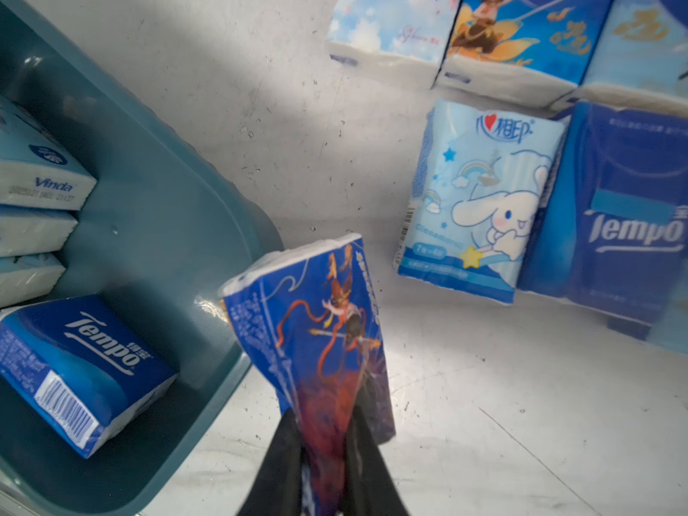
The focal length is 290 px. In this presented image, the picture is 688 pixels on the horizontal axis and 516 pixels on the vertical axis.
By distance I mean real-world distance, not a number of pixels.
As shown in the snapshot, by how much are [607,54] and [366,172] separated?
0.100m

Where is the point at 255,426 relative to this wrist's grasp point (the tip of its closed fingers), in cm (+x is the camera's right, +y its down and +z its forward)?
(-5.0, 4.8, 8.3)

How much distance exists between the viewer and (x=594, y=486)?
0.159 m

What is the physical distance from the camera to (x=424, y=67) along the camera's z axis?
0.131m

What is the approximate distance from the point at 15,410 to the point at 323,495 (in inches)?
6.50

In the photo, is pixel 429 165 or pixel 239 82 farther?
pixel 239 82

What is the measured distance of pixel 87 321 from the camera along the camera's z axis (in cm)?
15.3

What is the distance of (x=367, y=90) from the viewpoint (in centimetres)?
15.2

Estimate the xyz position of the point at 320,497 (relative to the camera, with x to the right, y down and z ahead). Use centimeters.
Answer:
(-0.6, 5.6, 7.2)

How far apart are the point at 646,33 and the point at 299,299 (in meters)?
0.155

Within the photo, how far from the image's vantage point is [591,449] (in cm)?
15.7

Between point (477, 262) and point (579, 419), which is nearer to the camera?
point (477, 262)

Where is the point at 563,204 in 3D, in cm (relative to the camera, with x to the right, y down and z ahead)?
(8.7, -2.0, 12.1)

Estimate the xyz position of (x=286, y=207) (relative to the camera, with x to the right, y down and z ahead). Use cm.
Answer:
(-3.3, -2.6, 16.2)

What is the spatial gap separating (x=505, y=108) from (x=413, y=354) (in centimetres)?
12.6

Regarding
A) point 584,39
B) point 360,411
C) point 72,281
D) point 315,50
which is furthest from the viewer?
point 72,281

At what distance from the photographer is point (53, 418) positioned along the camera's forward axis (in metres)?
0.129

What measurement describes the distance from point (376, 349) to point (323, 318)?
0.026 metres

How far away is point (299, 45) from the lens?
0.502ft

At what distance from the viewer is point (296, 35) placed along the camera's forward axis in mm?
153

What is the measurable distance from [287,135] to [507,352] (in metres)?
0.159

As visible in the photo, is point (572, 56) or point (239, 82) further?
point (239, 82)

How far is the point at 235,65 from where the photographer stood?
15.8cm

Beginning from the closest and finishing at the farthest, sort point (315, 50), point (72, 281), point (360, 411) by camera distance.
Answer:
1. point (360, 411)
2. point (315, 50)
3. point (72, 281)

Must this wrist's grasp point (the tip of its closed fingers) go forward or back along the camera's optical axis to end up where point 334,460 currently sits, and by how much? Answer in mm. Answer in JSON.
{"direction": "back", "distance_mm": 19}

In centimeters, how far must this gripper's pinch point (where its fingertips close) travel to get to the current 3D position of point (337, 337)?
3.2

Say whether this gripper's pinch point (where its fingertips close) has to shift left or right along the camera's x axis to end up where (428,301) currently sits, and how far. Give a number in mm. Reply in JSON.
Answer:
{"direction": "right", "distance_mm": 51}
